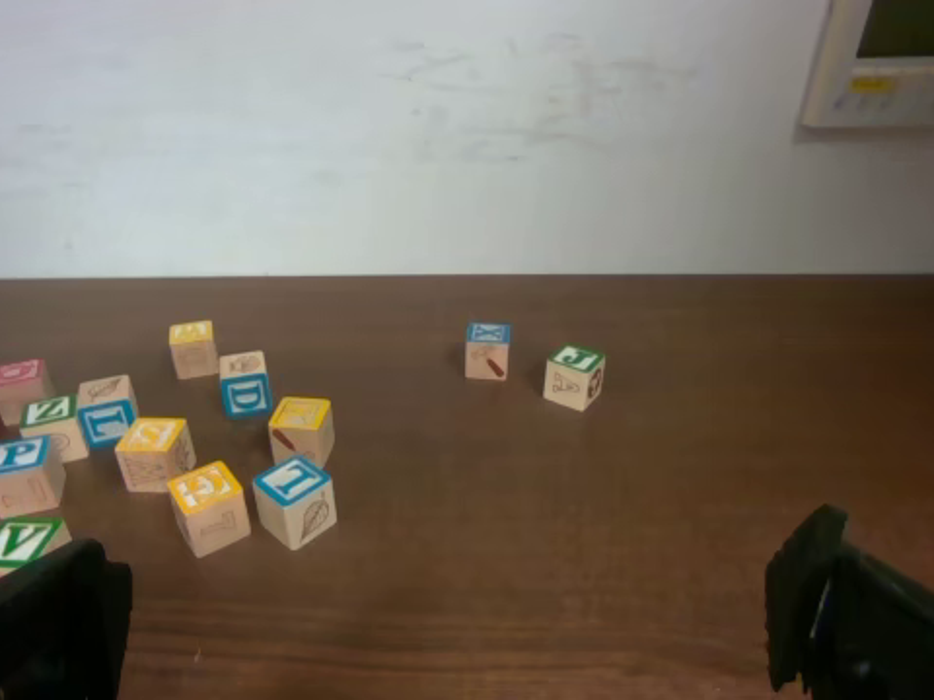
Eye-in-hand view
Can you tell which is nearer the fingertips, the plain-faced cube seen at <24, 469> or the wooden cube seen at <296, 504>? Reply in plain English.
Closer one's the wooden cube.
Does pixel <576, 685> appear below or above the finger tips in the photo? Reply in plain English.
Pixel <576, 685> appears below the finger tips in the photo.
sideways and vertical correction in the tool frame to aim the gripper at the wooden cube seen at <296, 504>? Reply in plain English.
The in-plane displacement from the gripper axis to the wooden cube seen at <296, 504> amounts to 6.1 centimetres to the left and 12.9 centimetres down.
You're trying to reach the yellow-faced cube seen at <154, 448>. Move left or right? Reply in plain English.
Looks like left.
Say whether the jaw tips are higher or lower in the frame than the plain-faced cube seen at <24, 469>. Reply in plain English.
In the frame, the jaw tips appear lower than the plain-faced cube seen at <24, 469>.
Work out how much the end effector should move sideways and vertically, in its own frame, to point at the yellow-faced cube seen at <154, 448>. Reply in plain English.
Shift 14.8 centimetres to the left and 12.5 centimetres down.
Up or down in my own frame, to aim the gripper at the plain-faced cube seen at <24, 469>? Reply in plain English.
In the tool frame, the vertical direction toward the plain-faced cube seen at <24, 469> is down.
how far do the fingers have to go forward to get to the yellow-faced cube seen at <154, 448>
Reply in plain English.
Roughly 22.2 centimetres.
